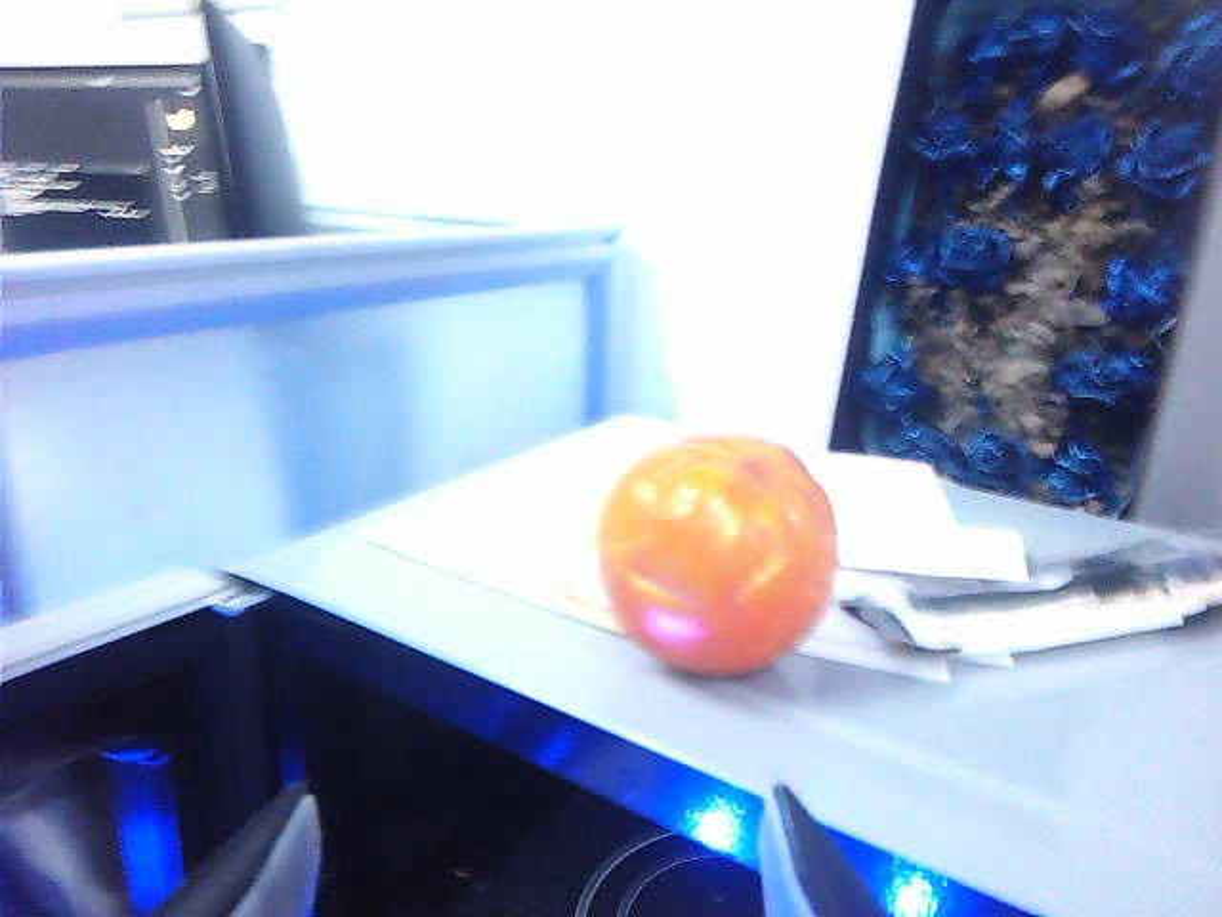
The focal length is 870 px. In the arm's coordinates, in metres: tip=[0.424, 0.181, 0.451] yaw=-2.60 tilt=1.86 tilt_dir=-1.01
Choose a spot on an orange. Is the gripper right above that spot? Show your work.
Orange: at (720, 554)
Where the gripper would land: below the picture
Error right in the picture ≈ 0.036 m
Error up in the picture ≈ 0.150 m
Picture right, in the arm's axes = (cos(yaw), sin(yaw)) = (cos(-2.60), sin(-2.60)) = (-0.857, -0.516)
Picture up, in the arm's axes = (-sin(yaw), cos(yaw)) = (0.516, -0.857)
Move = error right × picture right + error up × picture up = 0.036 × (-0.857, -0.516) + 0.150 × (0.516, -0.857) = (0.047, -0.147) m
Goal = tip + move = (0.424, 0.181) + (0.047, -0.147) = (0.471, 0.034) m
Length of the move = √(0.047² + (-0.147)²) = 0.154 m
Lined up (within 0.02 m)? 0.154 ≥ 0.02, so no
